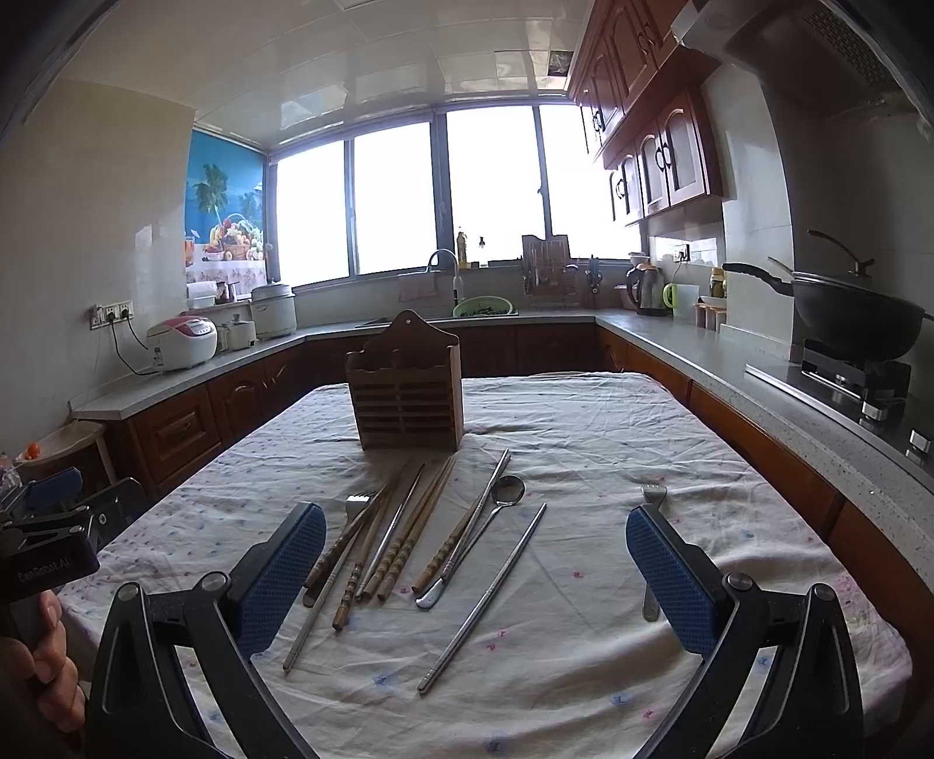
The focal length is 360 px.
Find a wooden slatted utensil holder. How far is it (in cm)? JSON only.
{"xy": [403, 380], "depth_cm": 45.9}
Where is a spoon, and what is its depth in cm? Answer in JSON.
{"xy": [507, 491], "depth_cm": 36.2}
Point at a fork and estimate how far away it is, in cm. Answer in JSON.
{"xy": [653, 494], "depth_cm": 31.9}
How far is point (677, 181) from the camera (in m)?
0.99
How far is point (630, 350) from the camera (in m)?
1.06
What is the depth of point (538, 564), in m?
0.27
